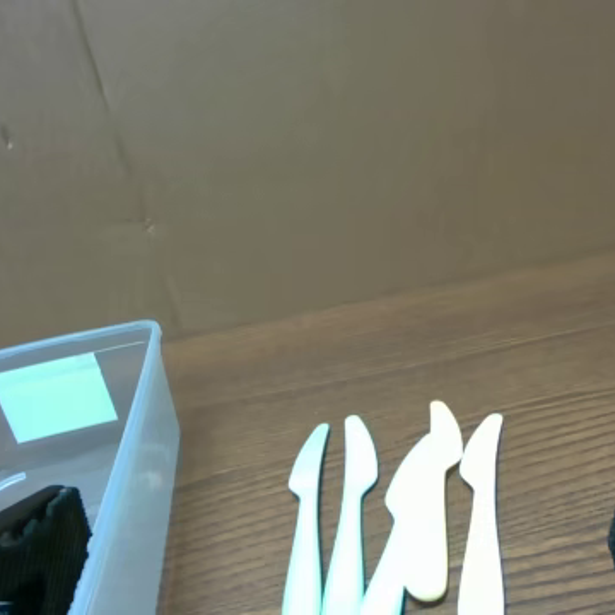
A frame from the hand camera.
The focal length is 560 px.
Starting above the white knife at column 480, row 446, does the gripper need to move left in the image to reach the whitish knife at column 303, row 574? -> Yes.
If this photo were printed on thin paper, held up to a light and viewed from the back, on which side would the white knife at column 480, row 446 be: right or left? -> Left.
